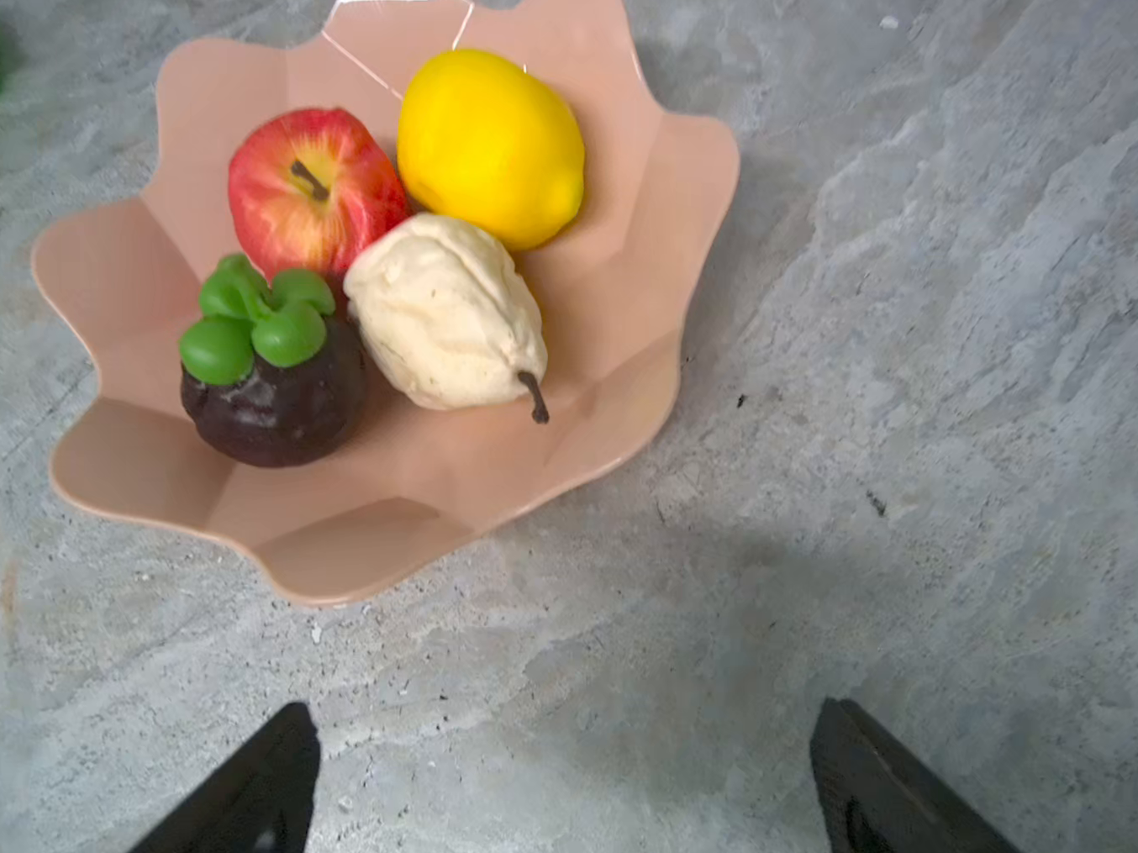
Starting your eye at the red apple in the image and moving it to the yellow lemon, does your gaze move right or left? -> Right.
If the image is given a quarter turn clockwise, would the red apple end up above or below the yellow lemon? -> Above.
